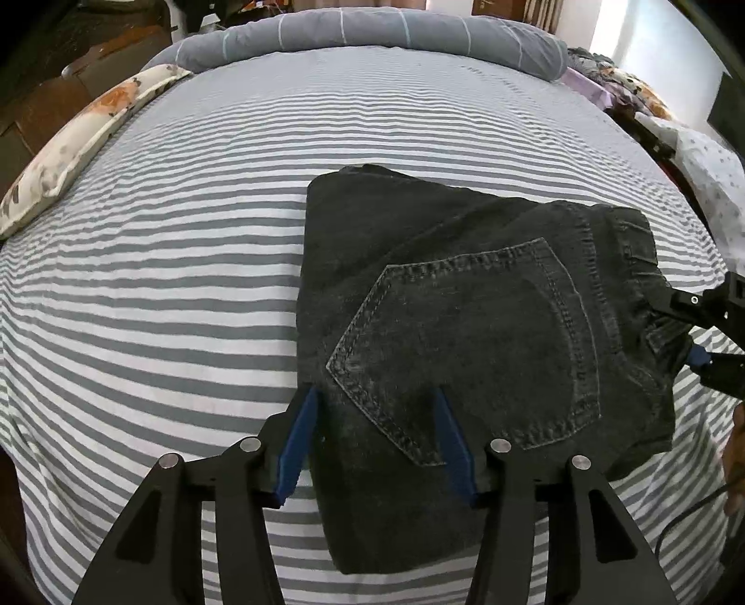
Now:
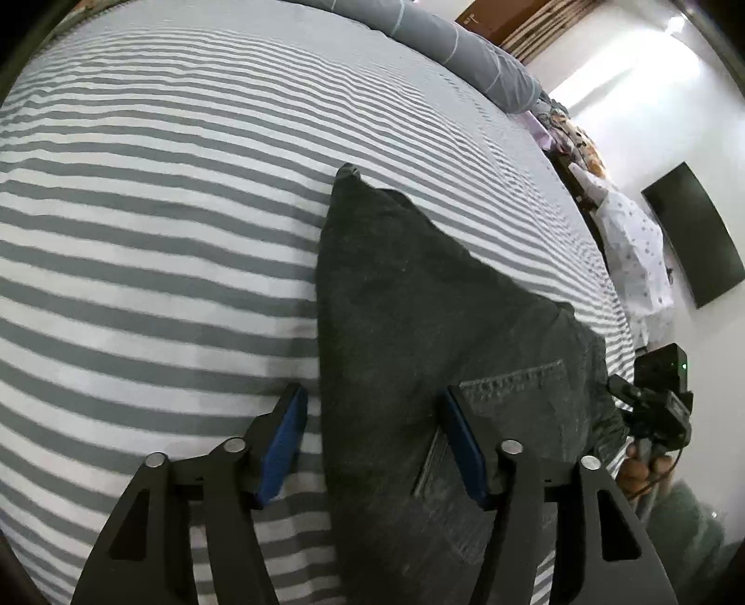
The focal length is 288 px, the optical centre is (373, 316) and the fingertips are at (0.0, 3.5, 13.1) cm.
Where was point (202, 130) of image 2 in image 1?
[249, 173]
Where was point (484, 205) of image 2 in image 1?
[501, 162]
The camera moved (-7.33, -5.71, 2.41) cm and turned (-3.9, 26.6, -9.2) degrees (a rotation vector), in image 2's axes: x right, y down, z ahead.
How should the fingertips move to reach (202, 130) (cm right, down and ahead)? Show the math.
In image 1: (249, 173)
Lens distortion: too large to triangulate
Depth ≈ 11.7 cm
Right of the camera ≈ -9.8 cm
Down from the camera ≈ -10.7 cm
From the fingertips = (right, down, depth) - fingertips = (-9.8, -10.7, 11.7) - (0.0, 3.5, 13.1) = (-9.8, -14.2, -1.4) cm
Would closing now pinch that exact spot? no
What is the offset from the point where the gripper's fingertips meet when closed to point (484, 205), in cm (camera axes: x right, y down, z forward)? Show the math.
In image 1: (501, 162)
Lens distortion: too large to triangulate
Depth ≈ 25.6 cm
Right of the camera ≈ 11.0 cm
Down from the camera ≈ -11.1 cm
From the fingertips = (right, down, depth) - fingertips = (11.0, -11.1, 25.6) - (0.0, 3.5, 13.1) = (11.0, -14.6, 12.5) cm
Would closing now pinch that exact spot? no
